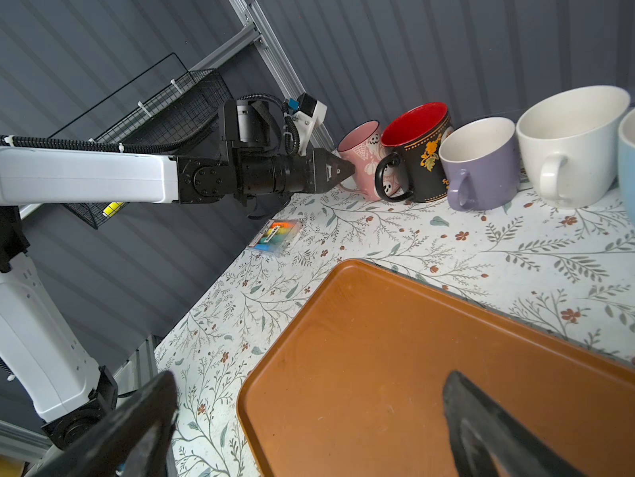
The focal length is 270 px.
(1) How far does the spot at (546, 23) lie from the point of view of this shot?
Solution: That's 37.7 centimeters.
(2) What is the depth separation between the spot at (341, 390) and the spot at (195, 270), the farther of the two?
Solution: Something like 41.8 centimeters.
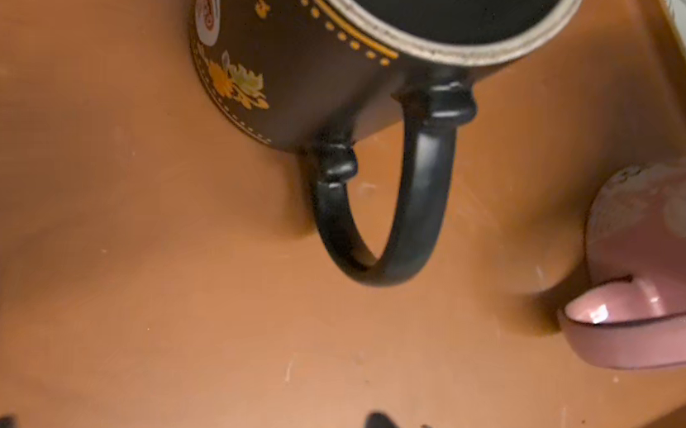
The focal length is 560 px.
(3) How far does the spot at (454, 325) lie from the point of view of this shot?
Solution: That's 27.8 centimeters.
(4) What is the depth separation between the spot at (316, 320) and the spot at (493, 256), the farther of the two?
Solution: Something like 4.0 centimeters.
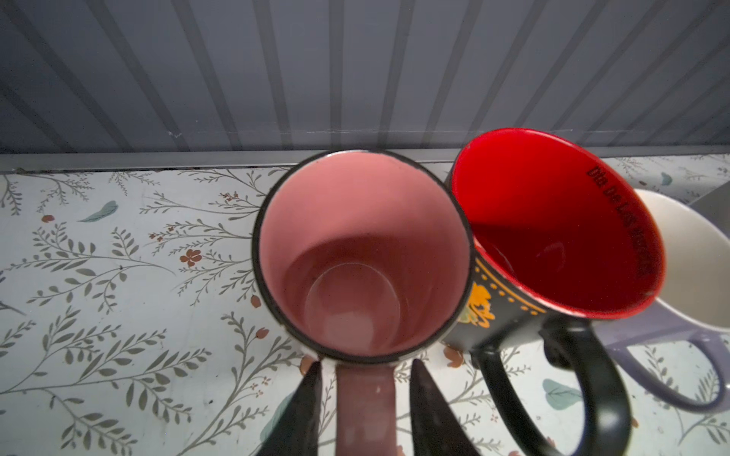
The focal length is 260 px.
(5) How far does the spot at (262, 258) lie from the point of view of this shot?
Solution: That's 9.4 centimeters.
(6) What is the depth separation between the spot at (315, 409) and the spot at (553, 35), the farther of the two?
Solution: Something like 16.0 centimeters.
